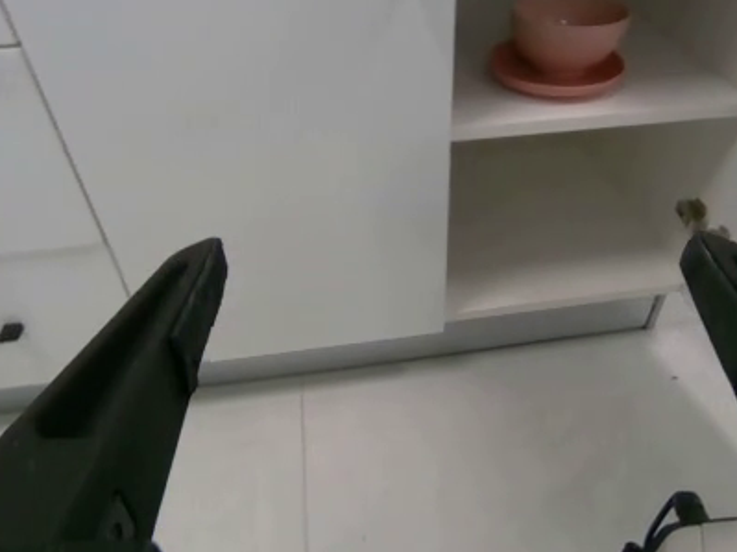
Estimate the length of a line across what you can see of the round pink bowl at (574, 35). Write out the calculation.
Physical span ≈ 12.9 cm
Edge pixels: (514, 35), (623, 35)
Apparent span = 623 − 514 = 109 px
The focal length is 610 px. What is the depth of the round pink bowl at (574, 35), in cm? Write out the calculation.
Depth = focal length × physical span ÷ apparent span = 610 × 12.9 ÷ 109 = 72.2 cm
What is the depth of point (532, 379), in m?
0.924
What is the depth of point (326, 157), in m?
0.649
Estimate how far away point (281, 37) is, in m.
0.564
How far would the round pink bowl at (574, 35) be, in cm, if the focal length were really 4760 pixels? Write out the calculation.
Depth = focal length × physical span ÷ apparent span = 4760 × 12.9 ÷ 109 = 563.3 cm
